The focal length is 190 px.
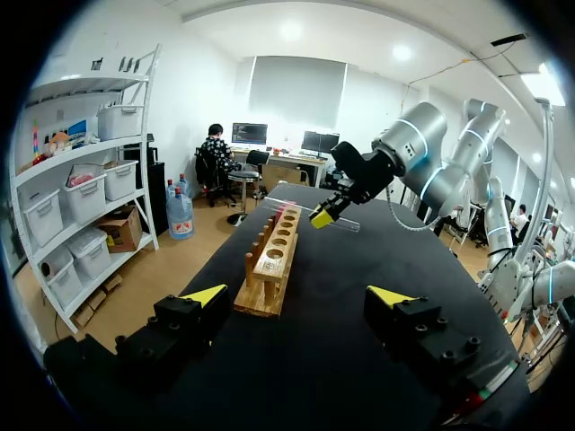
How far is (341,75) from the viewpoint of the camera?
89.06 inches

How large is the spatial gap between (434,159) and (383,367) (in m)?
0.39

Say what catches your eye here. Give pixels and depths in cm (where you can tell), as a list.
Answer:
- rack [275, 259]: 23.9 cm
- tube [347, 224]

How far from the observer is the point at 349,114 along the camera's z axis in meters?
2.52

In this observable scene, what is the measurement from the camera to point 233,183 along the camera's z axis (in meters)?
2.68

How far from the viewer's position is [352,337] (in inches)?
8.79

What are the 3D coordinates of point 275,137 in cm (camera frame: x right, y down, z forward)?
(-33.6, -131.3, 283.6)

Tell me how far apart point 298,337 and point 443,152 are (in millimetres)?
3465

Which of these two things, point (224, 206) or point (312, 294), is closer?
point (312, 294)

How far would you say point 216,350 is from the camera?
0.18 m

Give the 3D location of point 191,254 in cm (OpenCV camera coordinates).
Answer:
(-90.6, 30.4, 144.6)

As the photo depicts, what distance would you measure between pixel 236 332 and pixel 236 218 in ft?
6.51

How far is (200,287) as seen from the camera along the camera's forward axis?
26.9 cm

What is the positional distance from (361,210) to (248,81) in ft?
9.98

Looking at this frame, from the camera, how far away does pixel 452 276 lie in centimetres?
37.1

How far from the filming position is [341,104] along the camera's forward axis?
247.0cm

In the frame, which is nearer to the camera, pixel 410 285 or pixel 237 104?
pixel 410 285

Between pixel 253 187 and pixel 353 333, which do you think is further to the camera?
pixel 253 187
